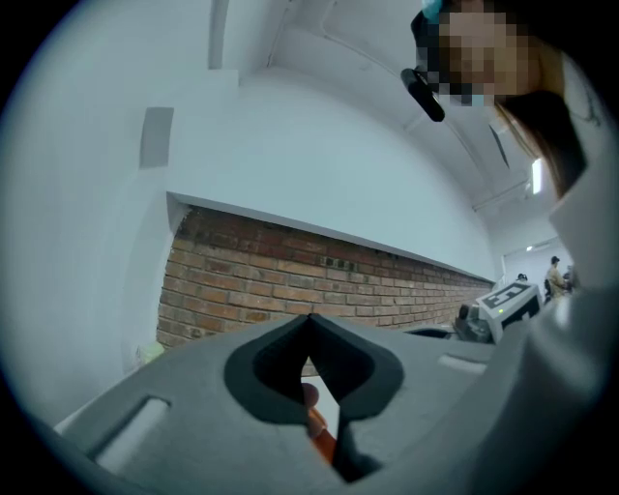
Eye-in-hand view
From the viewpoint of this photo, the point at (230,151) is 51.9cm away.
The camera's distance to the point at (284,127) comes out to 66.2cm.
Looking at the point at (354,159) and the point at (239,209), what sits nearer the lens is the point at (239,209).
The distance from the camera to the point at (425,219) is 93.9cm.
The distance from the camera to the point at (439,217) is 108.3cm.
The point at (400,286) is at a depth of 86.9cm.
